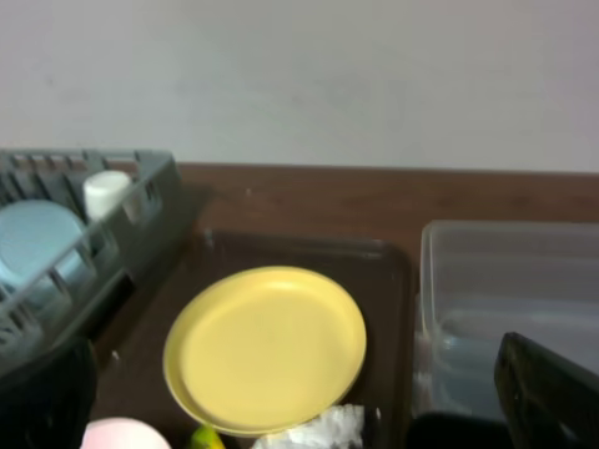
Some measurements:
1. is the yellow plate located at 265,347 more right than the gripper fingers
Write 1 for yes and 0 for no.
0
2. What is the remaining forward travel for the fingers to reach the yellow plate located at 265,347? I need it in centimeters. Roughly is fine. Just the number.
23
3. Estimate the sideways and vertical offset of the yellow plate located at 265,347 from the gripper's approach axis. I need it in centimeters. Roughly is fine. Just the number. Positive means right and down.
-2, 19
